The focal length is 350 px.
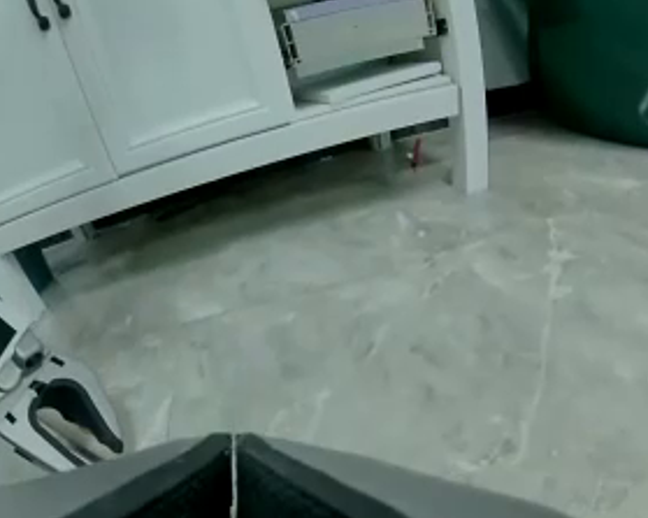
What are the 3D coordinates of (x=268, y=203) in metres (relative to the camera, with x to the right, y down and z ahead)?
(-0.129, -0.134, 0.828)

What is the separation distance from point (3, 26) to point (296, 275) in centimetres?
60.7

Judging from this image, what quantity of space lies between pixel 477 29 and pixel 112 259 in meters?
0.89

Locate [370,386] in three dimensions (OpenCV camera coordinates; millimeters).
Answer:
(50, 127, 351)

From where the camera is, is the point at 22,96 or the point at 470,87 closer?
the point at 22,96

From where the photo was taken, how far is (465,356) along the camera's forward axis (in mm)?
365

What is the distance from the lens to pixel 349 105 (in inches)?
22.08

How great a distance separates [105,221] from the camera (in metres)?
0.93

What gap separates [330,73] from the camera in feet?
1.97

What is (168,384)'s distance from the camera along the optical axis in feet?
1.26

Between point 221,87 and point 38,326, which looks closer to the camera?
point 221,87

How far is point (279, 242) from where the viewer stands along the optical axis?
2.138ft

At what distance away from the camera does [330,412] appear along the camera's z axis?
0.33 m

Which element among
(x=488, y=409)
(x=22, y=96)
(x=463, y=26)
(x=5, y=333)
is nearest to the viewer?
(x=5, y=333)

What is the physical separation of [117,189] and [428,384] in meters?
0.52

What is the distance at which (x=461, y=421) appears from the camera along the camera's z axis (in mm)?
302

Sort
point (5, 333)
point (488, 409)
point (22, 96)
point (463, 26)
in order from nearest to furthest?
point (5, 333) → point (488, 409) → point (22, 96) → point (463, 26)

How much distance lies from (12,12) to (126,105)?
23.9 centimetres

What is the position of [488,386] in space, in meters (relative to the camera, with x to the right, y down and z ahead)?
(0.161, 0.119, 0.328)

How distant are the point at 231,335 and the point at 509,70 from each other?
44.56 inches

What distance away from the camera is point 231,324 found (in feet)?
1.54

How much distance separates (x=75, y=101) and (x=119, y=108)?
0.07 m
